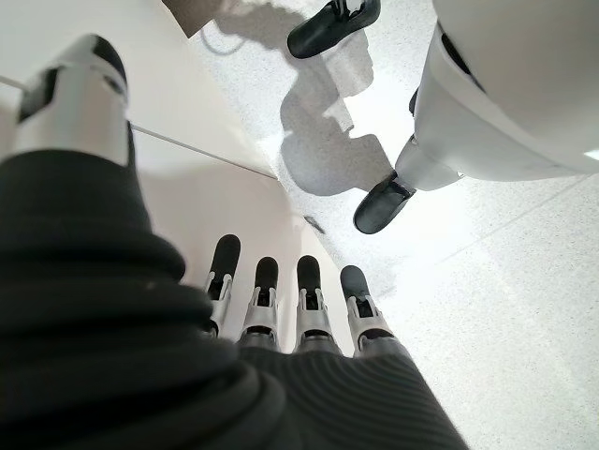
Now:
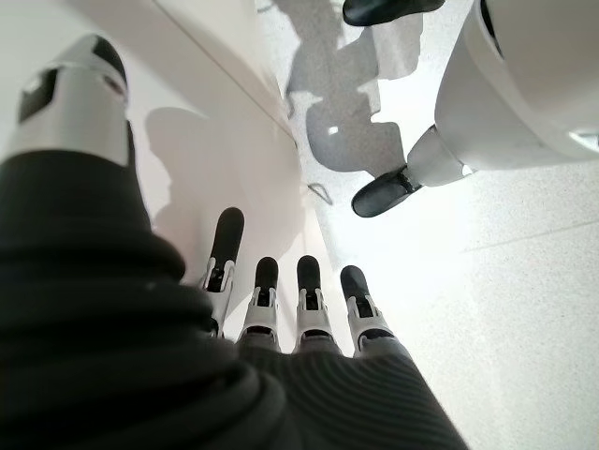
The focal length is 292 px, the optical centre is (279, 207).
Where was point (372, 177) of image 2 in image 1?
[364, 192]
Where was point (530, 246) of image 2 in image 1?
[545, 215]
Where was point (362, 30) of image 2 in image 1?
[312, 59]
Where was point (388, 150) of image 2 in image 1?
[373, 161]
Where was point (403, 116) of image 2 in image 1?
[379, 126]
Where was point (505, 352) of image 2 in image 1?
[561, 332]
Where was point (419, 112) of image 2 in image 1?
[393, 117]
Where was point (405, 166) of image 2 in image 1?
[395, 174]
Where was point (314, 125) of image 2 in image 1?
[292, 159]
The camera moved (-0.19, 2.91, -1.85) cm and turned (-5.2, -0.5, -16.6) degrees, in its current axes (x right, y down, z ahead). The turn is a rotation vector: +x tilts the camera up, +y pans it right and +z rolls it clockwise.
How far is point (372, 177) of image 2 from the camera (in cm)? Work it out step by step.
Same point in image 1: (364, 192)
Lens distortion: small
With the camera's turn undone = (364, 192) rotated by (5.2, 0.5, 16.6) degrees = (372, 191)
Disparity in y = 191 - 177 = 14 px
Pixels from centre = 191 - 207 = -16 px
Depth = (focal length * move down - pixels from centre * move ahead) / disparity = (292 * 2.91 - (-16) * (-1.85)) / 14 = (849.72 - 29.6) / 14 = 820.12 / 14 = 58.6 cm
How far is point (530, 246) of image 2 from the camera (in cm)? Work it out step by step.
Same point in image 1: (545, 215)
Lens distortion: too large to triangulate
Depth ≈ 54.9 cm
